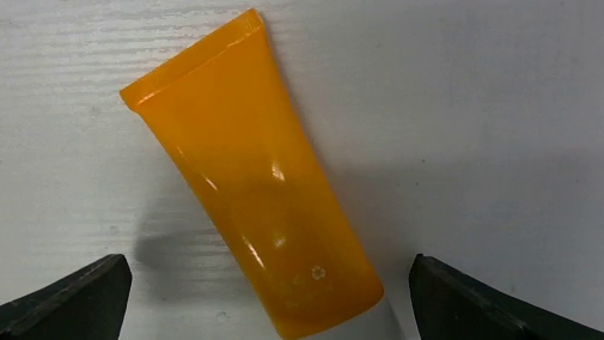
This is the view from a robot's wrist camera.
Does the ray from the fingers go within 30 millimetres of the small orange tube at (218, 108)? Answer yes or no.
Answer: no
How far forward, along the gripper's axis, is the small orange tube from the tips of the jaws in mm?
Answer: 22
